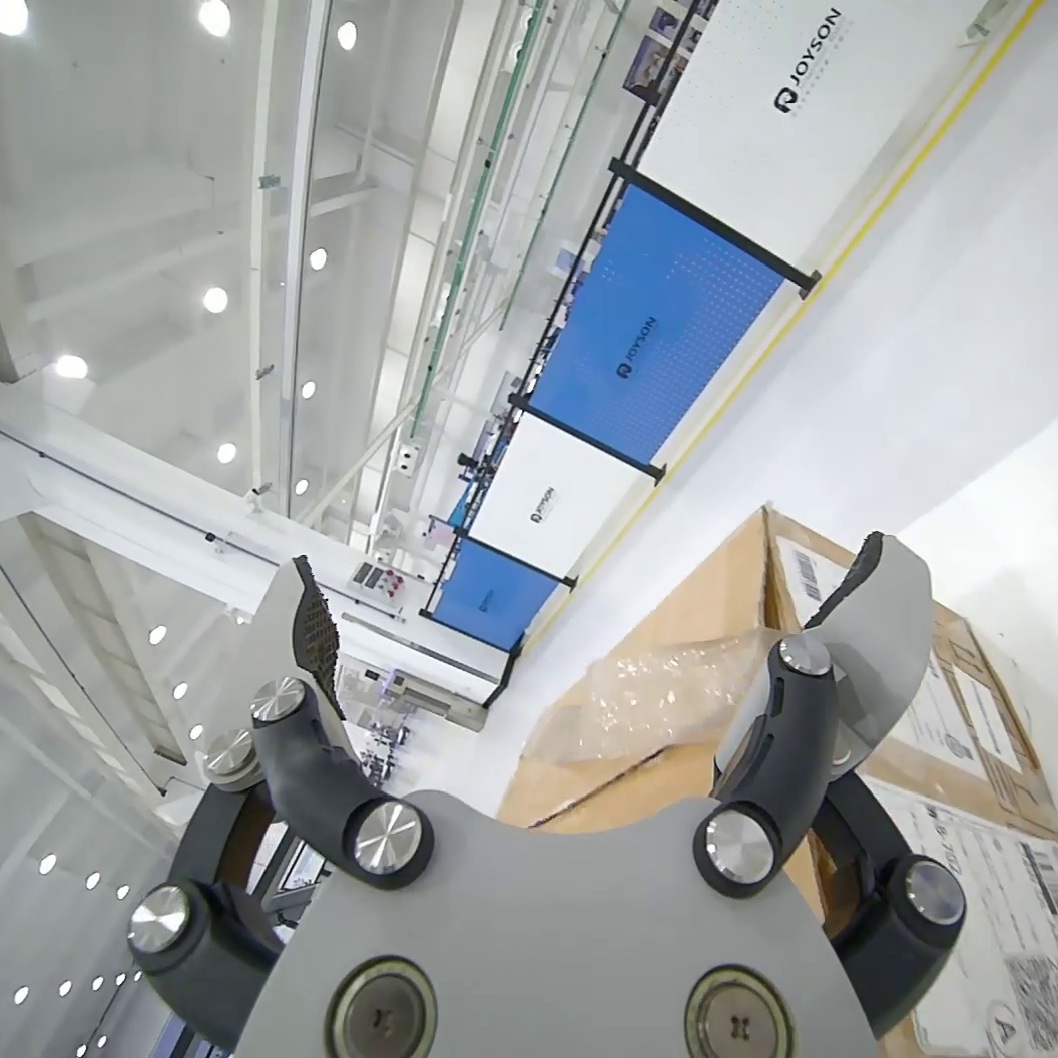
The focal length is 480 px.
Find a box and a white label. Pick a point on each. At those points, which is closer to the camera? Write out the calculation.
Box: at (957, 772), depth ≈ 18.6 cm
White label: at (984, 714), depth ≈ 22.5 cm
Depths: 18.6 < 22.5
Answer: box
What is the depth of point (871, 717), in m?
0.08
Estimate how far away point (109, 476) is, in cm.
281.8
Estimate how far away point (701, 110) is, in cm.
206.4
